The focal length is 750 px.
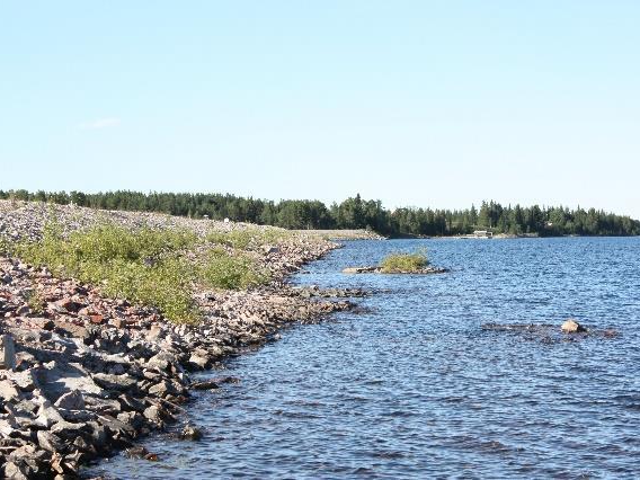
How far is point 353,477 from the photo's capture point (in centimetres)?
1699

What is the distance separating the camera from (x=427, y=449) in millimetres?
19053

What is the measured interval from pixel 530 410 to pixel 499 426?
219 centimetres

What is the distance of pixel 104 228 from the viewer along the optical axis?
5144cm

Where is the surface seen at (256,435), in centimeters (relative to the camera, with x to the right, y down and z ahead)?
(-169, 518, 2000)

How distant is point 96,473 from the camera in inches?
653

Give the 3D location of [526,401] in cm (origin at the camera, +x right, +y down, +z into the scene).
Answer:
(653, 510, 2383)

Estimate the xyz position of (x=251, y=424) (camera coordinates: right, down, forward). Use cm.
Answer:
(-190, 512, 2098)

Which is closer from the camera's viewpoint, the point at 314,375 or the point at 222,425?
the point at 222,425

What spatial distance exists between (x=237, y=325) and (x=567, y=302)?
29.1m

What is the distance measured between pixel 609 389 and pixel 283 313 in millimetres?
20332

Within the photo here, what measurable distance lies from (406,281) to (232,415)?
51.3 meters

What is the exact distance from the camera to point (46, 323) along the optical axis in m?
24.3

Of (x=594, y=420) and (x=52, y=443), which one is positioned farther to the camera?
(x=594, y=420)

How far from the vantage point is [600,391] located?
25.3 meters

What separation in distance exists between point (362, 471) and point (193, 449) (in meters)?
4.33

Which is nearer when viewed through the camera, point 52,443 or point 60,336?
point 52,443

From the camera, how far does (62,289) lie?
105 feet

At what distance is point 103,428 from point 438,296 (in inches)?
1629

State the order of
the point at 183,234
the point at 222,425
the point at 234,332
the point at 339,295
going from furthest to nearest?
the point at 183,234, the point at 339,295, the point at 234,332, the point at 222,425

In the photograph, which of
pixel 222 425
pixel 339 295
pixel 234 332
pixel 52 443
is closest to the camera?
pixel 52 443

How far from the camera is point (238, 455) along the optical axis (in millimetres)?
18308

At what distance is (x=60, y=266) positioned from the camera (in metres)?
37.5
